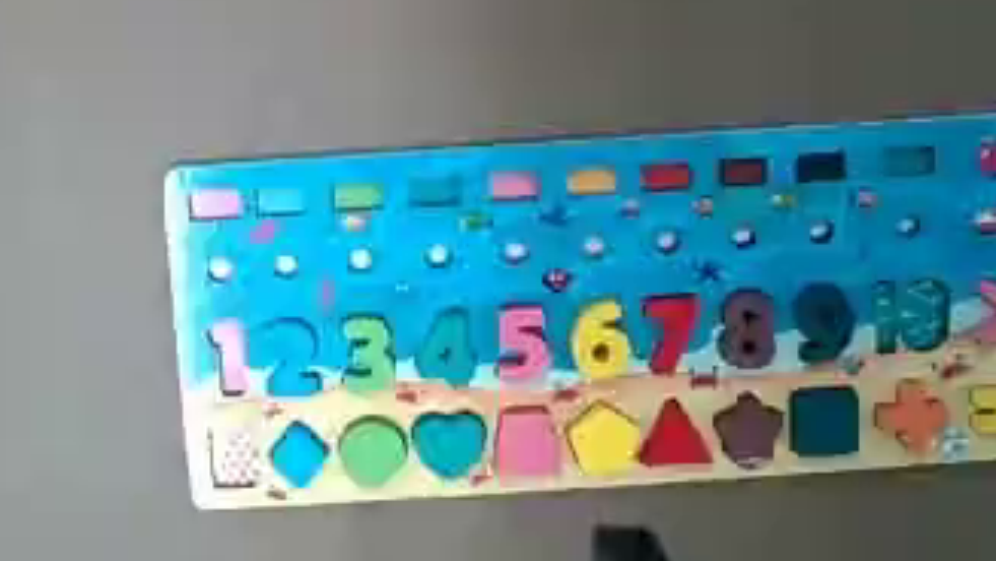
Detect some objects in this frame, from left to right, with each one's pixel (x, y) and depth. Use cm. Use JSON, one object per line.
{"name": "pink block", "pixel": [202, 202], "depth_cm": 59.1}
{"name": "pink number five", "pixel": [226, 336], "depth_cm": 60.0}
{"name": "blue diamond", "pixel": [300, 452], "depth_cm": 60.7}
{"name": "green circle", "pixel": [370, 449], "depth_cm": 60.6}
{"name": "green number three", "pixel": [370, 339], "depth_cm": 59.9}
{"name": "teal heart", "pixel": [452, 443], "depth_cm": 60.5}
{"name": "pink block", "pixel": [501, 184], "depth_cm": 58.9}
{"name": "pink number five", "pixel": [525, 352], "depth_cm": 59.9}
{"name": "pink block", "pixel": [528, 443], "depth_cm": 60.5}
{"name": "yellow number six", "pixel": [601, 346], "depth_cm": 59.9}
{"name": "yellow pentagon", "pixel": [604, 440], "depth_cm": 60.5}
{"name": "red triangle", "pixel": [671, 440], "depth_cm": 60.6}
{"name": "red number seven", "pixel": [674, 318], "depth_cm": 59.8}
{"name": "orange cross", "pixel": [915, 416], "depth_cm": 60.4}

